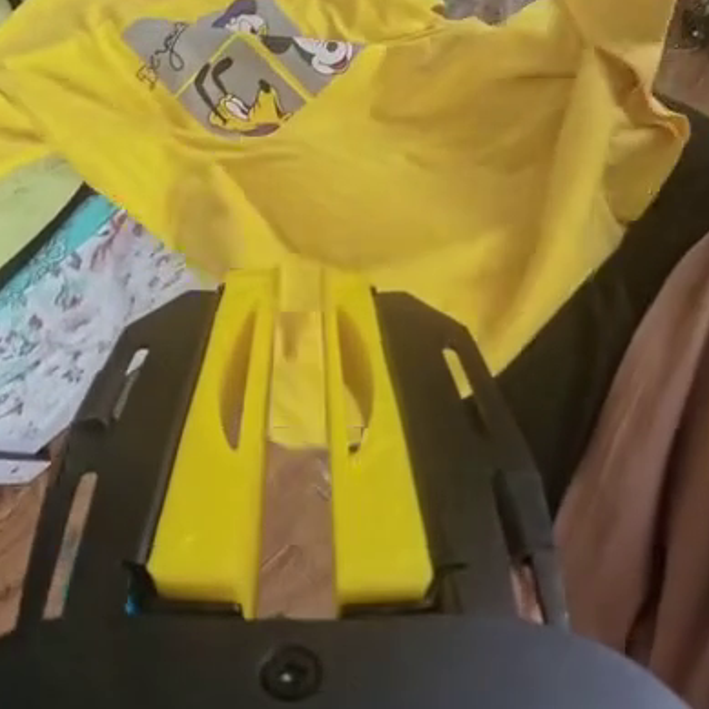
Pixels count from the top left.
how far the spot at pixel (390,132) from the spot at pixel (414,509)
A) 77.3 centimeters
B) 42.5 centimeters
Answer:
B) 42.5 centimeters
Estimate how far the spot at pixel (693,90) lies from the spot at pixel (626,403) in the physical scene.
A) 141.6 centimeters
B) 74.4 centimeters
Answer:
A) 141.6 centimeters
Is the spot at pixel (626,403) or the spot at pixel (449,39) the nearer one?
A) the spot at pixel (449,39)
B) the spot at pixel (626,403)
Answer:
B) the spot at pixel (626,403)
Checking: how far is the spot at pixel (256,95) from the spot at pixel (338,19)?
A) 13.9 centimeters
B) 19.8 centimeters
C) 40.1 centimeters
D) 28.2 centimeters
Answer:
A) 13.9 centimeters
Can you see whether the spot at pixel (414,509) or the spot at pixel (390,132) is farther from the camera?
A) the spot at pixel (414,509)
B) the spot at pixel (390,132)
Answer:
B) the spot at pixel (390,132)
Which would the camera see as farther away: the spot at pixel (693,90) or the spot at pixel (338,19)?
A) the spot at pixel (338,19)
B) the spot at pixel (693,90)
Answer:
B) the spot at pixel (693,90)
